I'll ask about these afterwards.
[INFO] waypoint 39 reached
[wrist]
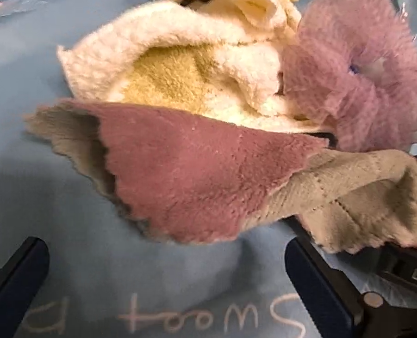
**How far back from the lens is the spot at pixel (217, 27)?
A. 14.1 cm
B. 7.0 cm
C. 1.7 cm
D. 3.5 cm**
A

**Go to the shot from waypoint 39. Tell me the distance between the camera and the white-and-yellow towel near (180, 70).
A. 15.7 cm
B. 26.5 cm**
A

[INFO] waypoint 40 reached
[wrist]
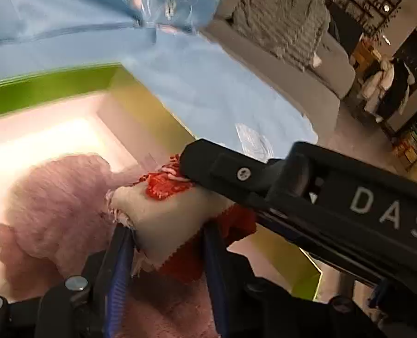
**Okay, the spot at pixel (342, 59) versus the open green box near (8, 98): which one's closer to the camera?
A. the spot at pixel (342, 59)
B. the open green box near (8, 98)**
B

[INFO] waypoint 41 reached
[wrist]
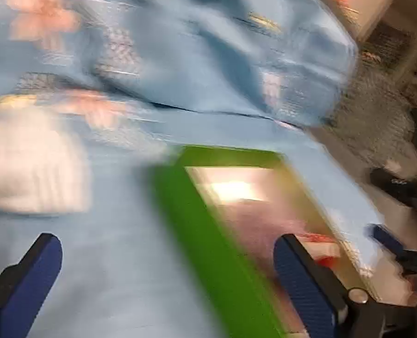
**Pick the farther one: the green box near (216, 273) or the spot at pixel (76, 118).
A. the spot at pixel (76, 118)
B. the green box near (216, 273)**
A

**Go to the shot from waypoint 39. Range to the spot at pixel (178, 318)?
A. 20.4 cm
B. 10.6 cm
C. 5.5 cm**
B

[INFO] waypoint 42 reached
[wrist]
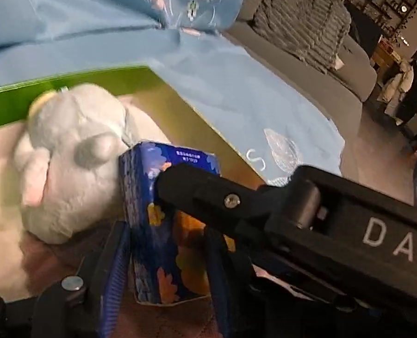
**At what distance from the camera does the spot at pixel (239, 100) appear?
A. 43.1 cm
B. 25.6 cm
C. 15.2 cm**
A

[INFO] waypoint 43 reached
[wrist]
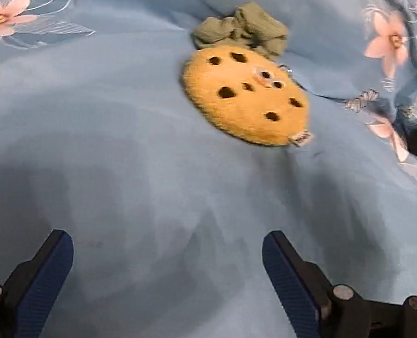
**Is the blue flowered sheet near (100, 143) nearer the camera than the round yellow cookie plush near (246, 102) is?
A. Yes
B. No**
A

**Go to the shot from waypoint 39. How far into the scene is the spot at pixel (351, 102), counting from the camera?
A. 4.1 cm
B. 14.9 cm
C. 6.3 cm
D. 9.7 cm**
B

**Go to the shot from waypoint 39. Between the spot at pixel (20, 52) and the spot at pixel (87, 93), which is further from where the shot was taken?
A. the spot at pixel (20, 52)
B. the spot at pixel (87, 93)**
A

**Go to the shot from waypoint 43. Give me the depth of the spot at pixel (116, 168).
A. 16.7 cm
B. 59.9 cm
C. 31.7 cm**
A

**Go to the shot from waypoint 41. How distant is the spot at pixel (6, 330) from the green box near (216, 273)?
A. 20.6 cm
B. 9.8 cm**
A

